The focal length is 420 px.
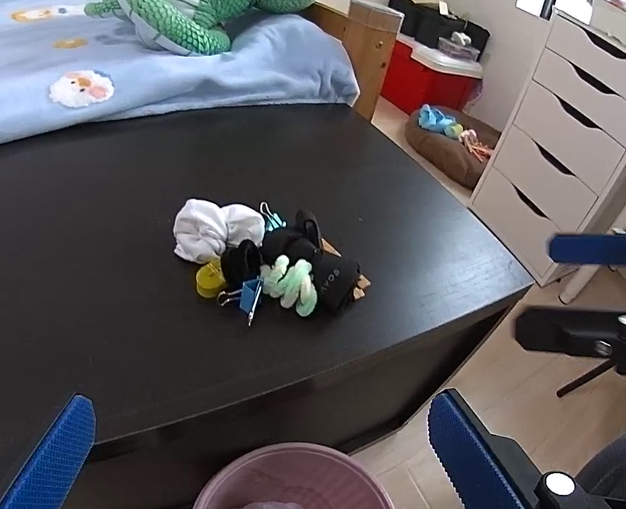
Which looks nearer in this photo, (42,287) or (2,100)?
(42,287)

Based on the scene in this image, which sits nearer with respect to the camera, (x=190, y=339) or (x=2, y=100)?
(x=190, y=339)

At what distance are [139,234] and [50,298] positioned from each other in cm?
9.3

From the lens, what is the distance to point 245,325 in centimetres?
28.0

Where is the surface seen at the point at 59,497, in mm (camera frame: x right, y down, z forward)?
(-58, 57, 72)

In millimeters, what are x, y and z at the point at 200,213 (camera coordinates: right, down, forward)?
(-84, -31, 301)

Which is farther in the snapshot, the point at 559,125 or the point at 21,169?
the point at 559,125

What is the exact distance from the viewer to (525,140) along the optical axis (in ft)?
3.312

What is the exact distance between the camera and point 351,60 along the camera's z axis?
23.60 inches

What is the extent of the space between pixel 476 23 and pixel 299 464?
73.02 inches

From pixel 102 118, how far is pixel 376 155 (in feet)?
1.113

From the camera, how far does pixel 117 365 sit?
0.763 ft

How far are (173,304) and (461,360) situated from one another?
0.375 m

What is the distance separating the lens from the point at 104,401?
0.213 m

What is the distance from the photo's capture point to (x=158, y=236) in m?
0.322

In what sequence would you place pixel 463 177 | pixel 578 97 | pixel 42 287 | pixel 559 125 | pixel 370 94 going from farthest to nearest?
pixel 463 177 > pixel 559 125 > pixel 578 97 > pixel 370 94 > pixel 42 287

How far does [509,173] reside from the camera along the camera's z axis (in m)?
1.087

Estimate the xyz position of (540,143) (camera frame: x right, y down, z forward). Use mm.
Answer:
(618, -303, 973)

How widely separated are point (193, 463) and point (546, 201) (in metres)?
1.056

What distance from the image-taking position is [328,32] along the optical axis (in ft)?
2.104

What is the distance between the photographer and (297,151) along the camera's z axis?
473 mm

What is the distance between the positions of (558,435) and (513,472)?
878mm

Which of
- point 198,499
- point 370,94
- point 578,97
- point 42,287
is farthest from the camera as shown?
point 578,97
